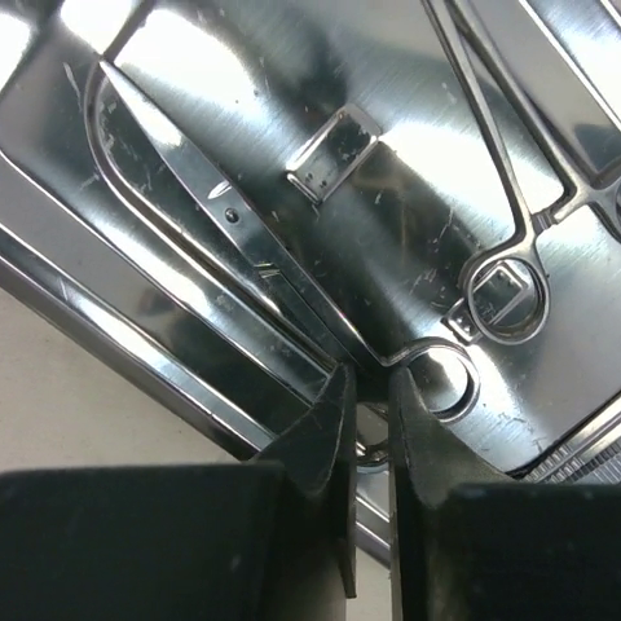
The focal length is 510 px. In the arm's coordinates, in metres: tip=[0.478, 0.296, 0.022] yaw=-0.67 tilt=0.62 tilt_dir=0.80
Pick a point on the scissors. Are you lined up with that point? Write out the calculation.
Scissors: pixel (595, 190)
Where the gripper would land, going straight down: (372, 377)
Error right in the picture: about 0.060 m
Error up in the picture: about 0.054 m
Picture right, in the arm's axes = (cos(yaw), sin(yaw)) = (cos(-0.67), sin(-0.67)) = (0.784, -0.621)
Picture up, in the arm's axes = (-sin(yaw), cos(yaw)) = (0.621, 0.784)
Move = error right * picture right + error up * picture up = 0.060 * (0.784, -0.621) + 0.054 * (0.621, 0.784) = (0.081, 0.005) m
New position = tip + move = (0.478, 0.296) + (0.081, 0.005) = (0.559, 0.301) m
Length of the move = sqrt(0.081^2 + 0.005^2) = 0.081 m
Lined up (within 0.02 m)? 0.081 >= 0.02, so no
